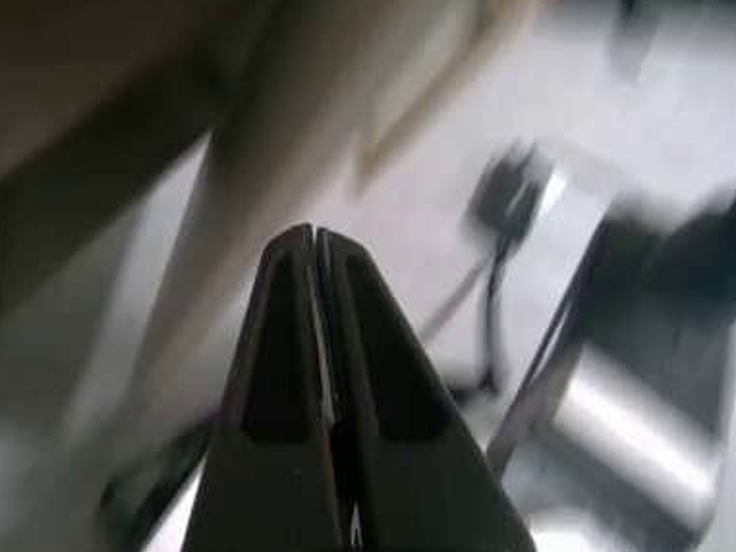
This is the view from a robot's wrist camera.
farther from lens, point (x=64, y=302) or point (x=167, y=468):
point (x=64, y=302)
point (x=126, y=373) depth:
779 millimetres
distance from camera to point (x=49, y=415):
699 millimetres
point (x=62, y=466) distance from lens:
700 millimetres
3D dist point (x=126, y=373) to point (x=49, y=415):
111 millimetres
